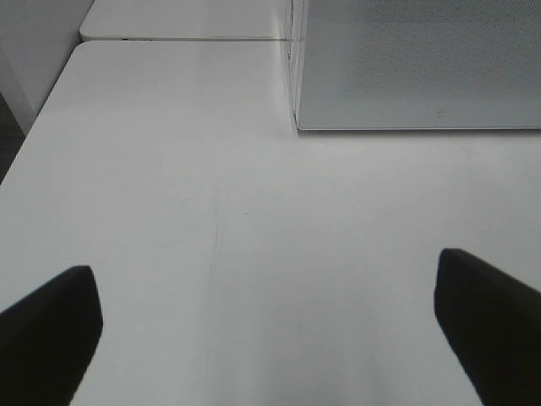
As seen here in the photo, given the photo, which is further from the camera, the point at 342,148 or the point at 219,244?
the point at 342,148

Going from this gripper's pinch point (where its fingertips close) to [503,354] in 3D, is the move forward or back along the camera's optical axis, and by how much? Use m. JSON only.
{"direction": "back", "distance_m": 0.028}

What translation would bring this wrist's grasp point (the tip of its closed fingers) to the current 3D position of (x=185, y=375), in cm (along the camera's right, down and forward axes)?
(-6.9, 12.7, 22.8)

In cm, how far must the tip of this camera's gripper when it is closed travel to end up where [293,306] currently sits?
28.4

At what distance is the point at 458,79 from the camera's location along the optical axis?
489 millimetres

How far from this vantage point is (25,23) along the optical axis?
1.812 feet

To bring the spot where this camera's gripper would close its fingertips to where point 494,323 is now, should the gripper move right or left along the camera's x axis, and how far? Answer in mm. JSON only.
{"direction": "right", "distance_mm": 51}

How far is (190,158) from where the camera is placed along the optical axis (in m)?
0.52

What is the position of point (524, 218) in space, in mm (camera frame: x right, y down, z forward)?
(282, 38, 465)

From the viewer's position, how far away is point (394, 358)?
1.184 ft

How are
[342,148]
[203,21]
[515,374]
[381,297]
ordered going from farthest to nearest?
1. [203,21]
2. [342,148]
3. [381,297]
4. [515,374]

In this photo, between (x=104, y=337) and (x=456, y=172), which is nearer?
(x=104, y=337)

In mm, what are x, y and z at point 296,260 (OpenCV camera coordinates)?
(28, 77, 426)

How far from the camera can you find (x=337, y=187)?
49.4 cm

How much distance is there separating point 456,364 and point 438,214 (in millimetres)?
165

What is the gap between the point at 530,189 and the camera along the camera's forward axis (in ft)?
1.62

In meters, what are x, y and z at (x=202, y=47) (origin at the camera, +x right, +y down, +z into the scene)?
(-0.111, -0.228, 0.699)

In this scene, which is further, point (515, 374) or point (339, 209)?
point (339, 209)

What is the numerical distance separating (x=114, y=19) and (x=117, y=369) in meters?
0.63

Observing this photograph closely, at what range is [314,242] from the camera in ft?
1.45

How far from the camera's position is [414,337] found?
0.37 meters

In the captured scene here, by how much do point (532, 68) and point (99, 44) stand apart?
632 millimetres

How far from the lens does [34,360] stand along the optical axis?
90 millimetres

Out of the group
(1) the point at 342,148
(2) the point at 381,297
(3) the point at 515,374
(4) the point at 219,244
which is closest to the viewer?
(3) the point at 515,374

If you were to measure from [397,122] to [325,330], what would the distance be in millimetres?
286

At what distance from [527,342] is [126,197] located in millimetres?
450
